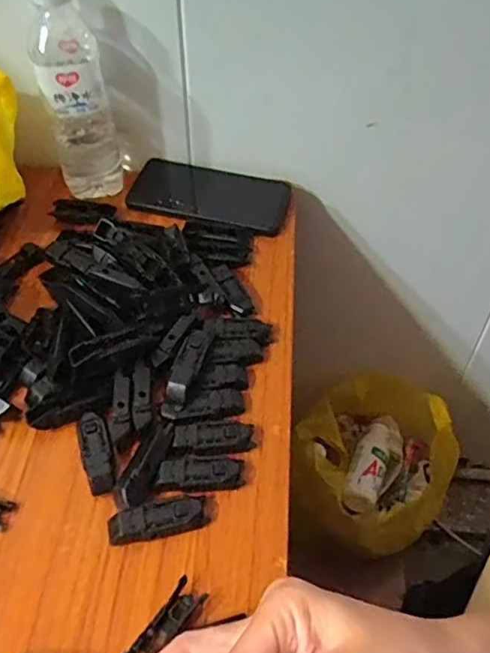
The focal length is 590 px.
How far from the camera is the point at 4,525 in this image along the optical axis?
1.362 ft

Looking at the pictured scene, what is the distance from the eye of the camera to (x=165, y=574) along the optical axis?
1.288 feet

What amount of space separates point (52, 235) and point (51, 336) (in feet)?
0.514

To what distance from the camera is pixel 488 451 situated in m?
1.065

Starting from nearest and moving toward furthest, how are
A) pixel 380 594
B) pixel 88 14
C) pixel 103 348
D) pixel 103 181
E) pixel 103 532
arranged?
pixel 103 532
pixel 103 348
pixel 88 14
pixel 103 181
pixel 380 594

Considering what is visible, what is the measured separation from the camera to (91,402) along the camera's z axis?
17.91 inches

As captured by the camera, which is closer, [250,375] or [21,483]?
[21,483]

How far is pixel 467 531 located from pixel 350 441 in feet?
0.944

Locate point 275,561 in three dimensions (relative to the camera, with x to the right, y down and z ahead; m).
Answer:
(0.020, 0.156, 0.400)

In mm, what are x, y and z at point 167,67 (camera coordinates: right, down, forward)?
(-78, -263, 589)

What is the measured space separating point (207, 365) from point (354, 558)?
0.642 m

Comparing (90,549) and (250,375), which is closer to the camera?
(90,549)

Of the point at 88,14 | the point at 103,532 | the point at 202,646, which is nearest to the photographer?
the point at 202,646

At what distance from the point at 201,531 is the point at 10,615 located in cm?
12.8

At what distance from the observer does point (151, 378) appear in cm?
47.4

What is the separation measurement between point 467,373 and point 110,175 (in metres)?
0.605

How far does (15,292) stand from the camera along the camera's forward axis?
0.556m

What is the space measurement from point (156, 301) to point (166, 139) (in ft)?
0.783

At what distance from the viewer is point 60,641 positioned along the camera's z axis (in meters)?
0.373

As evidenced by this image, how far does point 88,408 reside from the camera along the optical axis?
456mm

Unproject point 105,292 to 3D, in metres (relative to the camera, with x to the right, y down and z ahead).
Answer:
(-0.117, -0.029, 0.497)

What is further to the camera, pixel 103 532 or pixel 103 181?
pixel 103 181

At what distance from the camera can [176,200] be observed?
0.694m
